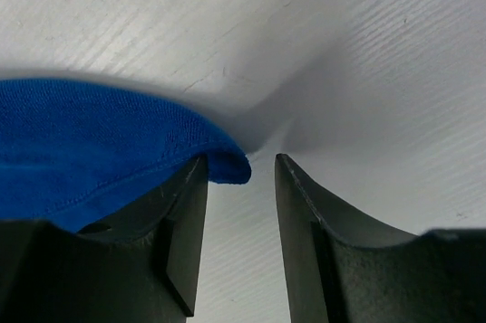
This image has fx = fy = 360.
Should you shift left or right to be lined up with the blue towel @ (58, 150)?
left

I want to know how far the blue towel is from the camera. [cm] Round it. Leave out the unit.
16

